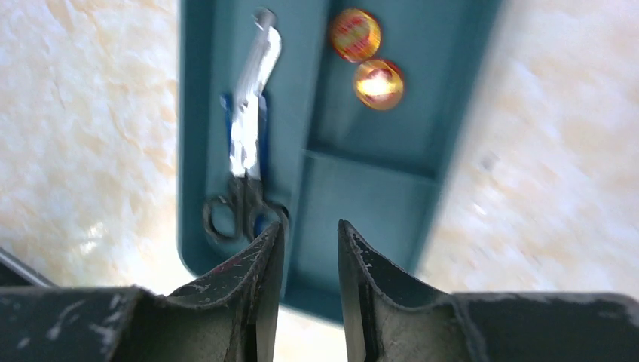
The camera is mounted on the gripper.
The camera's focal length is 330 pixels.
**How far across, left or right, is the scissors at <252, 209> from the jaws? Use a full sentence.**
The side offset from the fingertips to the scissors at <252, 209> works out to 4.0 cm to the left.

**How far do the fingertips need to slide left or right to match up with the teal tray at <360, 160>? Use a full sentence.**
The side-to-side move that centers the gripper on the teal tray at <360, 160> is 2.9 cm to the right.

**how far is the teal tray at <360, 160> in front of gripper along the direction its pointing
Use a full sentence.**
Moving straight along its axis, the tool tip reaches the level of the teal tray at <360, 160> after 5.9 cm.

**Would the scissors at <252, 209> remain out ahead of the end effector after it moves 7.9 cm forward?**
no

